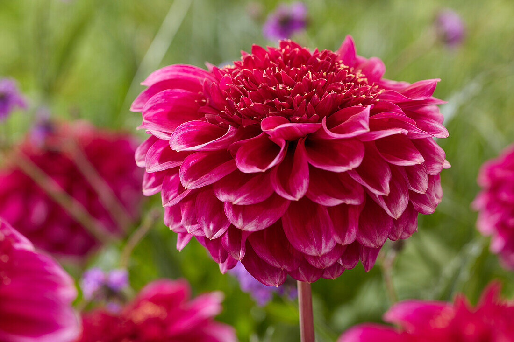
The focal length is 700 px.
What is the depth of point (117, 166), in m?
0.467
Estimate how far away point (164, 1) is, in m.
0.642
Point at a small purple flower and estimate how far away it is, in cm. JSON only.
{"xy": [450, 27], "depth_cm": 50.7}
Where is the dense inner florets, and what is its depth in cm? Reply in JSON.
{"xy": [287, 86], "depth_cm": 22.3}
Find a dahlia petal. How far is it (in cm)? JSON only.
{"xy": [256, 213], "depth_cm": 20.0}
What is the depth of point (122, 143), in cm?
48.8
